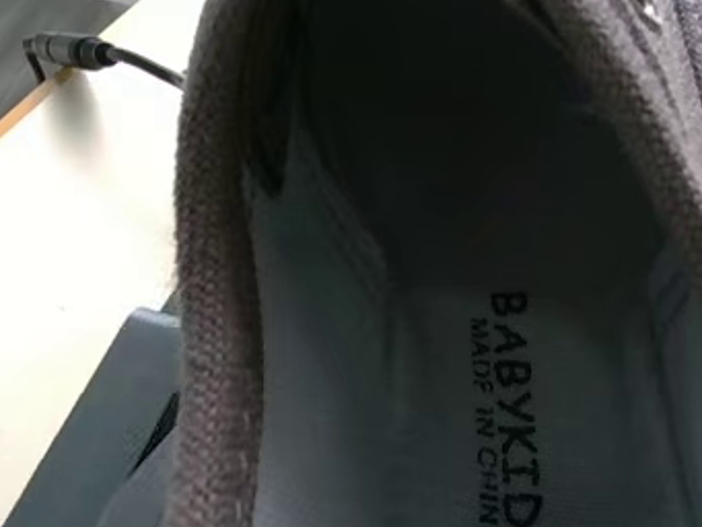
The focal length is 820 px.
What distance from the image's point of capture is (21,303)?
0.795 feet

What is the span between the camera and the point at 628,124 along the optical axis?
59 millimetres

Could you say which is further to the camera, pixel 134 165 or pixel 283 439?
pixel 134 165

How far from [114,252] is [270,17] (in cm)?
19.3

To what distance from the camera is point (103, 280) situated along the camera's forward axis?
0.24 m

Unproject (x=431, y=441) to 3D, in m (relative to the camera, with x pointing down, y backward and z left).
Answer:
(0.024, -0.106, -0.011)

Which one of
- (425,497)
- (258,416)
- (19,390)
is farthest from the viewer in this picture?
(19,390)

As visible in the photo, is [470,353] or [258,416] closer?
[258,416]

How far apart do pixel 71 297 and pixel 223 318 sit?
0.19 meters

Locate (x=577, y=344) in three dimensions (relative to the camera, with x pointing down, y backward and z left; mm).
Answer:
(11, -107, -31)

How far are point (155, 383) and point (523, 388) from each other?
0.05 m

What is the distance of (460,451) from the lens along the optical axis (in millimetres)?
105

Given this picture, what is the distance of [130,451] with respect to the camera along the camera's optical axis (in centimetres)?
6.8

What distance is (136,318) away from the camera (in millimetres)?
82

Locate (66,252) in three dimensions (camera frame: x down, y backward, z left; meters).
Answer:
(-0.003, -0.252, 0.083)

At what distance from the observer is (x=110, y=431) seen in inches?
2.74

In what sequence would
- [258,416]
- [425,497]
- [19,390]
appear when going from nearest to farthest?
[258,416] → [425,497] → [19,390]

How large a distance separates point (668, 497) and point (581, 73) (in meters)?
0.06

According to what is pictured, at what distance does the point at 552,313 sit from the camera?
108 millimetres

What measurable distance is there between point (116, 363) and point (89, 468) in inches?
0.45

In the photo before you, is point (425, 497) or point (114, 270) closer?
point (425, 497)

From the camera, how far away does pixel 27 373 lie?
0.23 meters

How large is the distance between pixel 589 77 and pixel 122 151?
23.6 centimetres
